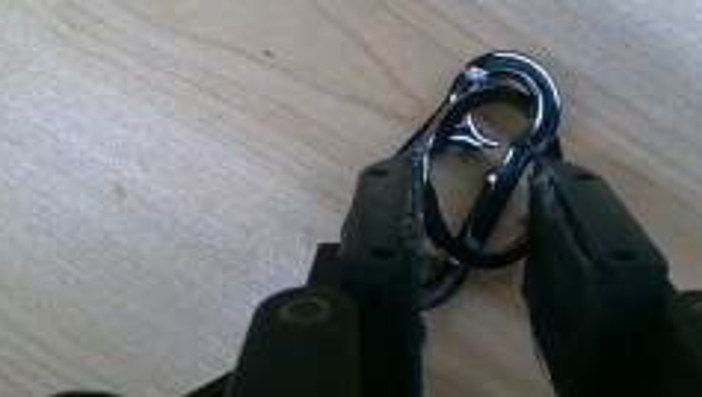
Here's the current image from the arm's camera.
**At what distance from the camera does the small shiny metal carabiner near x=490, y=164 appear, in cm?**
Close to 9.5 cm.

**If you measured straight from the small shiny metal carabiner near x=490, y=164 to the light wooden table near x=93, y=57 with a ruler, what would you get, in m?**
About 0.073 m apart.

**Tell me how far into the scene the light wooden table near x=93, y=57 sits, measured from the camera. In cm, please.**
Estimated at 11.8 cm.

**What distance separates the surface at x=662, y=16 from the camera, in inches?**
Its depth is about 4.2 in.

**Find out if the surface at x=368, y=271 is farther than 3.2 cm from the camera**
Yes

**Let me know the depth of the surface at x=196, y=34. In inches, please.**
About 4.6 in from the camera.

